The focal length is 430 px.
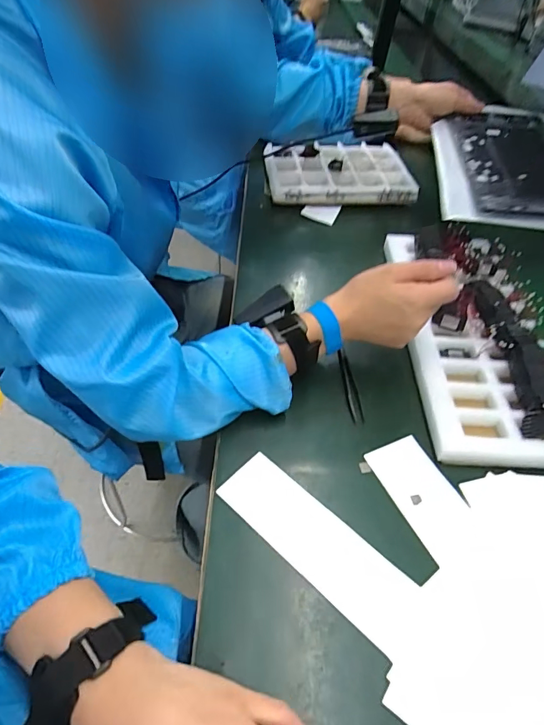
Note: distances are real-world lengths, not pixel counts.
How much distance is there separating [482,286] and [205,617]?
483mm

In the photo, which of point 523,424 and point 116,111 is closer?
point 523,424

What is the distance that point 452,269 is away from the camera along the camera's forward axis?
1.432 ft

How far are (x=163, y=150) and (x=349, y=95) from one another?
0.51m

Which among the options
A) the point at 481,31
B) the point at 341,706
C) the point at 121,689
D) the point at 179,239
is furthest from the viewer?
the point at 481,31

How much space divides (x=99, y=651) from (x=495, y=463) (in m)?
0.36

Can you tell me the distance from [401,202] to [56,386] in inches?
24.61

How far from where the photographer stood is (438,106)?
69.5 cm

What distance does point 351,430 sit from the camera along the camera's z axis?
443mm

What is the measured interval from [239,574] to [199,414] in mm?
141

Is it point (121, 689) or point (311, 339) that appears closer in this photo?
point (121, 689)

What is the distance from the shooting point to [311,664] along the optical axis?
0.31m

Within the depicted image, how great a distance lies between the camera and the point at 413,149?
0.96 m

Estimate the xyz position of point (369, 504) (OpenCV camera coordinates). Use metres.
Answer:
(0.089, 0.130, 0.392)

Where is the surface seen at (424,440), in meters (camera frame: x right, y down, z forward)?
(0.155, 0.079, 0.434)

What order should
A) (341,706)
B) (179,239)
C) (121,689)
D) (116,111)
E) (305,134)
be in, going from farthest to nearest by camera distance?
(179,239), (116,111), (305,134), (341,706), (121,689)

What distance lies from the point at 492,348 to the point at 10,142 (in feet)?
1.65

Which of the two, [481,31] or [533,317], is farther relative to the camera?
[481,31]

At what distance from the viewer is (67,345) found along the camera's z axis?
36.0cm

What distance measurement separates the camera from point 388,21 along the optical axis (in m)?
1.18

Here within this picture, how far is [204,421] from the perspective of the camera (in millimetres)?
406

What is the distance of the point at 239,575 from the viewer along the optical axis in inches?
13.46

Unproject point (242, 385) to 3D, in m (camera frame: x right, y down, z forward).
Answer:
(-0.028, 0.022, 0.408)
